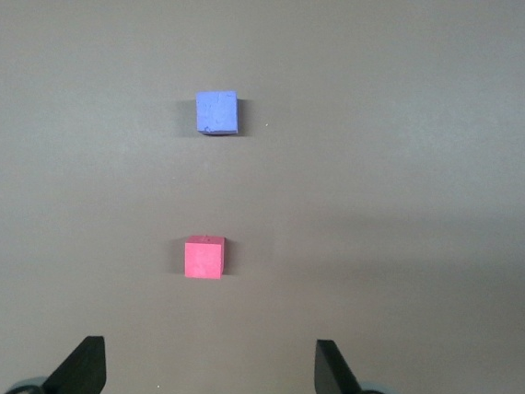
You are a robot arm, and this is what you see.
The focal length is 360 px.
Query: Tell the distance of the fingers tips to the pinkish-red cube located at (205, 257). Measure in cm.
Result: 42.4 cm
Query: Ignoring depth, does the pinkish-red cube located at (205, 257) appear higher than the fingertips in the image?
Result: yes
